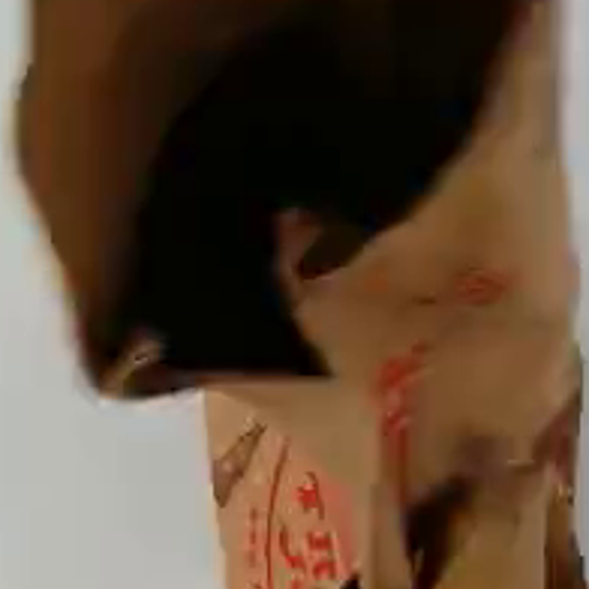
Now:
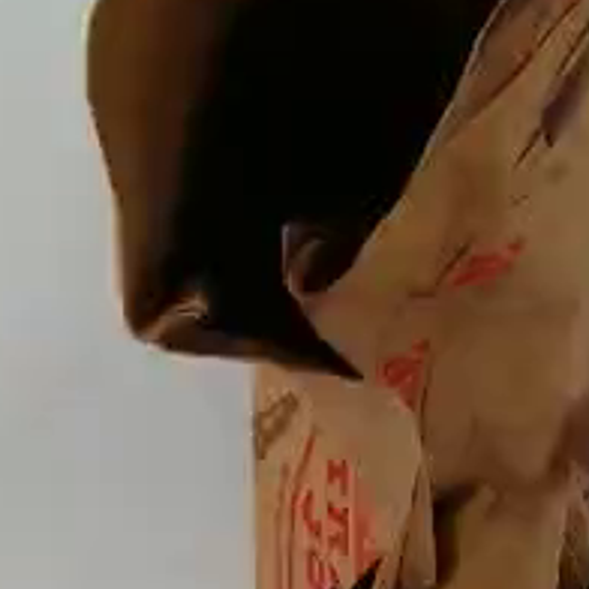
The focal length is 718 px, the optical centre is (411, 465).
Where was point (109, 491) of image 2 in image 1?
[113, 575]
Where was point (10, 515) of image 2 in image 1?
out of view
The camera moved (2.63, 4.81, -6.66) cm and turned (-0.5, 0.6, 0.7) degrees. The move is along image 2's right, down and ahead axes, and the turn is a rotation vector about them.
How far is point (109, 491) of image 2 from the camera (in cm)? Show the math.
Same point in image 1: (113, 575)
Lens distortion: small
Corrected for the turn = (113, 575) rotated by (0.5, -0.6, -0.7) degrees = (106, 573)
Disparity in y = 573 - 491 = 82 px
Pixels from centre = 573 - 465 = 108 px
Depth = (focal length · move down - pixels from centre · move ahead) / disparity = (718 · 4.81 - 108 · (-6.66)) / 82 = (3453.58 - (-719.28)) / 82 = 4172.86 / 82 = 50.9 cm
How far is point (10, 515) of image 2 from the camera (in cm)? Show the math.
Same point in image 1: out of view, so can't triangulate
Depth ≈ 51.1 cm
